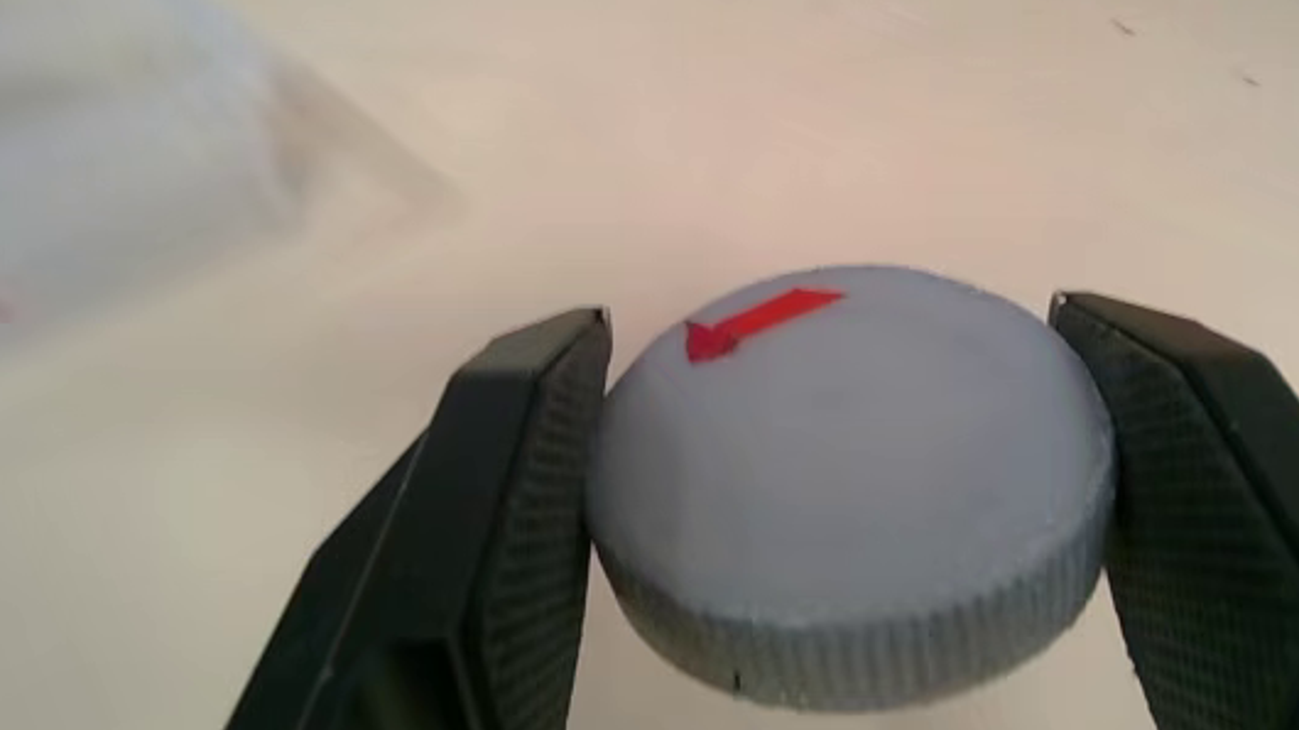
### From where this photo was taken, how far away is the lid at (x=849, y=476)?
7.8 cm

### Before I do anything, I need to know how wide the lid at (x=849, y=476) is.
4.4 cm

